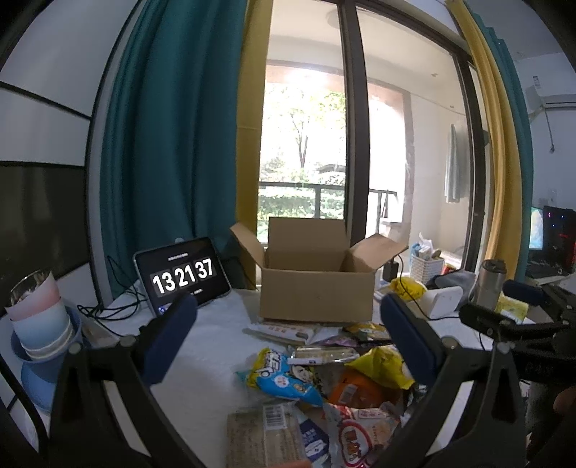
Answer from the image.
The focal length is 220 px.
So how far away from us is the open cardboard box @ column 316, row 287 in this picture in meters? Digits only.

0.479

The spot at pixel column 316, row 233 farther than the blue packet @ column 280, row 377 by in meters? Digits only.

0.487

So how far away from us is the orange packet @ column 356, row 392 in this picture in meters? Digits only.

0.250

How far away does the yellow packet @ column 382, row 363 sit from the point where this was shot in meters? Digits only.

0.265

